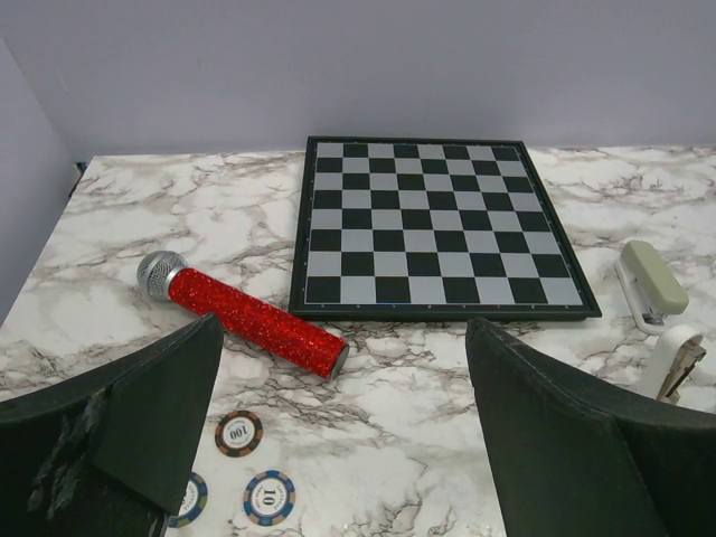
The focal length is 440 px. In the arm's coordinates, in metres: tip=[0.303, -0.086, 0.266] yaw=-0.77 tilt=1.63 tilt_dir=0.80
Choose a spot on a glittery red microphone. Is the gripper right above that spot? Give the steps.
Glittery red microphone: at (165, 274)
Where the gripper would land: (339, 522)
Gap right in the image ≈ -0.177 m
Gap up in the image ≈ 0.204 m
Image right, in the arm's axes = (cos(yaw), sin(yaw)) = (cos(-0.77), sin(-0.77)) = (0.718, -0.696)
Image up, in the arm's axes = (-sin(yaw), cos(yaw)) = (0.696, 0.718)
Move = gap right * image right + gap up * image up = -0.177 * (0.718, -0.696) + 0.204 * (0.696, 0.718) = (0.015, 0.270) m
Goal = tip + move = (0.303, -0.086) + (0.015, 0.270) = (0.318, 0.184) m
Distance to move = sqrt(0.015^2 + 0.270^2) = 0.270 m
Lined up (within 0.02 m)? 0.270 >= 0.02, so no
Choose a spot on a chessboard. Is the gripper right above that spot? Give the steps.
Chessboard: at (421, 229)
Where the gripper would land: (339, 522)
Gap right in the image ≈ 0.087 m
Gap up in the image ≈ 0.300 m
Image right, in the arm's axes = (cos(yaw), sin(yaw)) = (cos(-0.77), sin(-0.77)) = (0.718, -0.696)
Image up, in the arm's axes = (-sin(yaw), cos(yaw)) = (0.696, 0.718)
Move = gap right * image right + gap up * image up = 0.087 * (0.718, -0.696) + 0.300 * (0.696, 0.718) = (0.271, 0.155) m
Goal = tip + move = (0.303, -0.086) + (0.271, 0.155) = (0.574, 0.069) m
Distance to move = sqrt(0.271^2 + 0.155^2) = 0.312 m
Lined up (within 0.02 m)? 0.312 >= 0.02, so no
